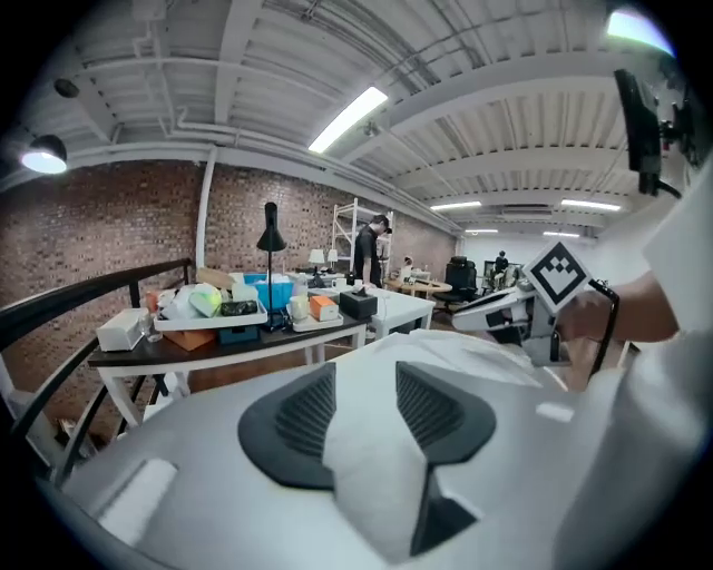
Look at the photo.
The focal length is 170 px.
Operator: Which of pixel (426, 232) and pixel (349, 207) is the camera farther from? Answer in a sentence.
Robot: Of the two, pixel (426, 232) and pixel (349, 207), the farther is pixel (426, 232).
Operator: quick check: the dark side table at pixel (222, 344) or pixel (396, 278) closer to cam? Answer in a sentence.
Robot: Comparing the dark side table at pixel (222, 344) with pixel (396, 278), the nearer to the camera is the dark side table at pixel (222, 344).
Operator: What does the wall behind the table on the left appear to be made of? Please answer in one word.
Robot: Brick
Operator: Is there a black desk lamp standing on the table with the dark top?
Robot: Yes, a black desk lamp stands on that table.
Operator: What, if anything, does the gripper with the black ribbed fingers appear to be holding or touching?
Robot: A white cloth-like material
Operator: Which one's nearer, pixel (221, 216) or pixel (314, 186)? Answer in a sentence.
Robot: Depth-wise, of pixel (221, 216) and pixel (314, 186), the nearer is pixel (221, 216).
